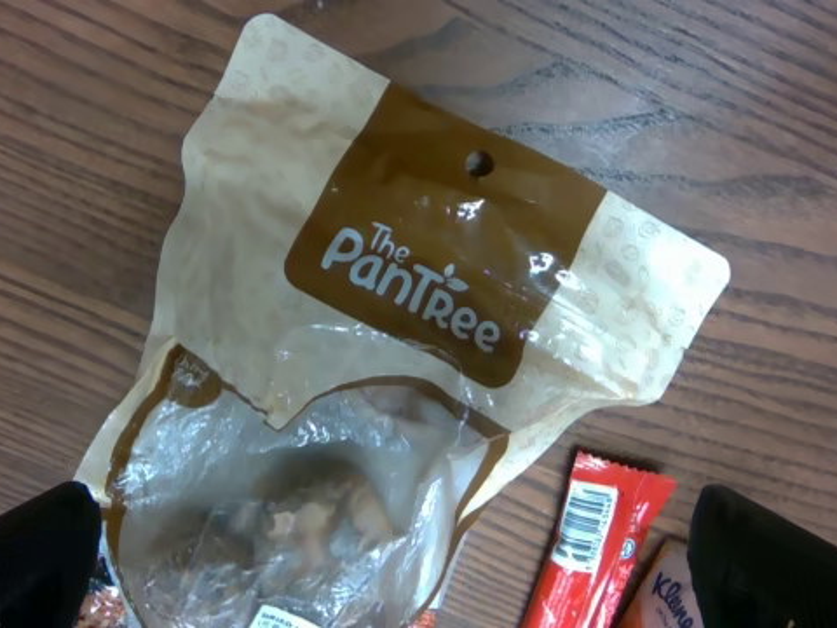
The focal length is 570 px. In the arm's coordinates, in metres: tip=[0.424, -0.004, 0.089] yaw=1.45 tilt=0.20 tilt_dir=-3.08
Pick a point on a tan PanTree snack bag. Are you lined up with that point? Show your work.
Tan PanTree snack bag: at (422, 297)
Where the gripper would land: (392, 374)
Offset right in the picture ≈ 0.007 m
Offset up in the picture ≈ 0.022 m
Picture right, in the arm's axes = (cos(yaw), sin(yaw)) = (cos(1.45), sin(1.45)) = (0.121, 0.993)
Picture up, in the arm's axes = (-sin(yaw), cos(yaw)) = (-0.993, 0.121)
Move = offset right × picture right + offset up × picture up = 0.007 × (0.121, 0.993) + 0.022 × (-0.993, 0.121) = (-0.021, 0.010) m
Target = tip + move = (0.424, -0.004) + (-0.021, 0.010) = (0.403, 0.006) m
Distance to move = √((-0.021)² + 0.010²) = 0.023 m
Lined up (within 0.02 m)? 0.023 ≥ 0.02, so no
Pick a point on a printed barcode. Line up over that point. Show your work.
Printed barcode: at (592, 498)
Where the gripper would land: (392, 374)
Offset right in the picture ≈ 0.066 m
Offset up in the picture ≈ -0.049 m
Picture right, in the arm's axes = (cos(yaw), sin(yaw)) = (cos(1.45), sin(1.45)) = (0.121, 0.993)
Picture up, in the arm's axes = (-sin(yaw), cos(yaw)) = (-0.993, 0.121)
Move = offset right × picture right + offset up × picture up = 0.066 × (0.121, 0.993) + (-0.049) × (-0.993, 0.121) = (0.057, 0.060) m
Target = tip + move = (0.424, -0.004) + (0.057, 0.060) = (0.481, 0.056) m
Distance to move = √(0.057² + 0.060²) = 0.083 m
Lined up already (within 0.02 m)? 0.083 ≥ 0.02, so no
